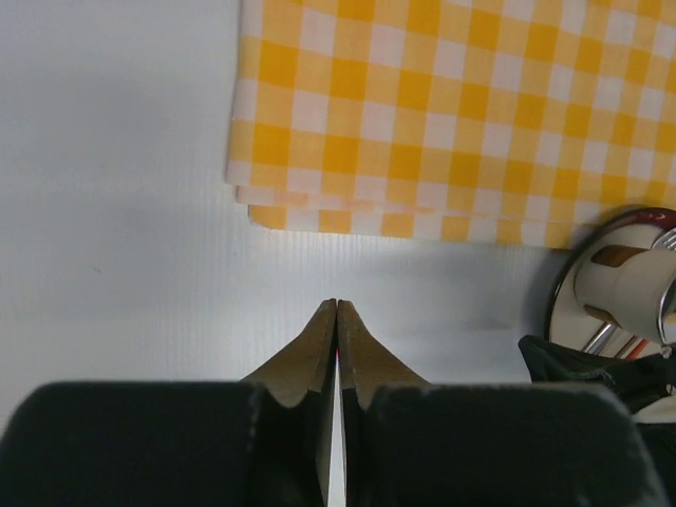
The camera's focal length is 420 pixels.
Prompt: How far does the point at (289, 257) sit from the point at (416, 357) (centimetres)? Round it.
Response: ~14 cm

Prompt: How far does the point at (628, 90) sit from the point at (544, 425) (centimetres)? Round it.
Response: ~43 cm

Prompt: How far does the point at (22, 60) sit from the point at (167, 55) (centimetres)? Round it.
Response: ~8 cm

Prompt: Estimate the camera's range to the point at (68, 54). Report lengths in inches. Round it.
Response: ~9 in

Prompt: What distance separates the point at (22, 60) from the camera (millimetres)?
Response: ~234 mm

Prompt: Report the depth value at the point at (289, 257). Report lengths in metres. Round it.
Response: ~0.30 m

